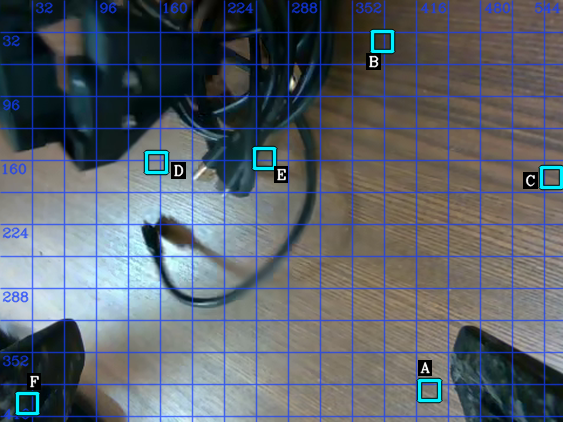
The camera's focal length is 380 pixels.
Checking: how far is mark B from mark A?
17.5 cm.
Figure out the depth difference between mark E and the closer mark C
6.6 cm.
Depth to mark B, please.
17.9 cm.
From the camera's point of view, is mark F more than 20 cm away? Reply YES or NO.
NO.
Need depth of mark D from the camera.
26.7 cm.
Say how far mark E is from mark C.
13.7 cm.
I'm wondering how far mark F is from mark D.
21.1 cm.
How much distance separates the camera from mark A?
19.6 cm.
